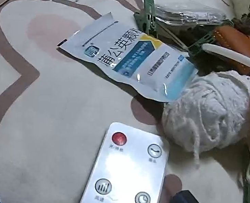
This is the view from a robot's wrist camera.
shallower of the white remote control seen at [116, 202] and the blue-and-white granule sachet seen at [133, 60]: the white remote control
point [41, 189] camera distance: 92 mm
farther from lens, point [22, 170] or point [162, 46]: point [162, 46]
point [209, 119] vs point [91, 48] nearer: point [209, 119]
